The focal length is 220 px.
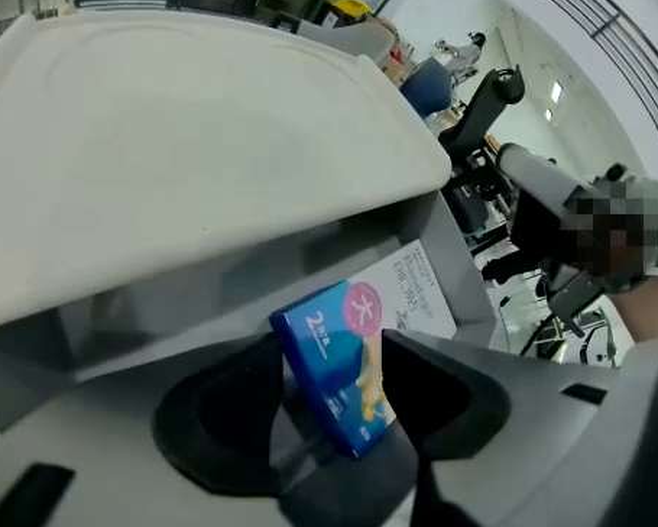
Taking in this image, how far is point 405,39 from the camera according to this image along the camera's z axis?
1950mm

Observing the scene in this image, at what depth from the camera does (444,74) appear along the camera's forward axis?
107.3 centimetres

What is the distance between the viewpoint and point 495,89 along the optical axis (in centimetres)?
72.2

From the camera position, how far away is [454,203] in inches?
42.18

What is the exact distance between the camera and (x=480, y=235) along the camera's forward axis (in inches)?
74.97

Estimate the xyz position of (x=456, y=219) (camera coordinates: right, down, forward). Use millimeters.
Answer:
(720, -231, 1106)

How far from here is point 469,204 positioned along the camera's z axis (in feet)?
3.64

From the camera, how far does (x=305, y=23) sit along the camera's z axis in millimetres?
570

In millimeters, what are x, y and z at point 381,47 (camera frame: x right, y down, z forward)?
(182, -740, 521)

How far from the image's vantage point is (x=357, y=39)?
22.15 inches

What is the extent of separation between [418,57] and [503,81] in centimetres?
281.3
